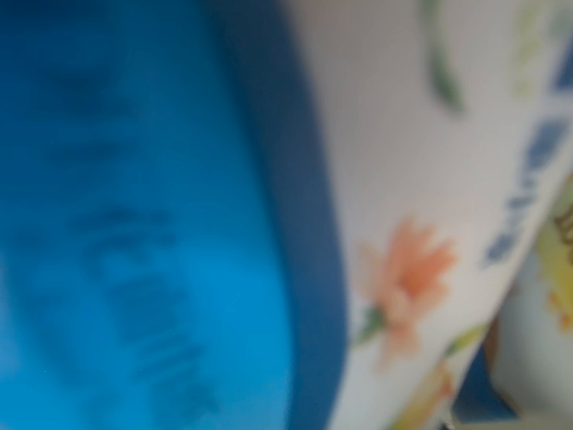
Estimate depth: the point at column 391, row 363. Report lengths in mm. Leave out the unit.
63
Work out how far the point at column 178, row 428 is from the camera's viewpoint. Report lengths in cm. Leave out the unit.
7.0
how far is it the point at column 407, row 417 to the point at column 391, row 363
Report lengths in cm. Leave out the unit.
1.5
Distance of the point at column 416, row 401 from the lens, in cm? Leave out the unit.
8.1
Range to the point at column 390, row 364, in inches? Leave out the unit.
2.5
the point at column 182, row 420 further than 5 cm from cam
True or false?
True
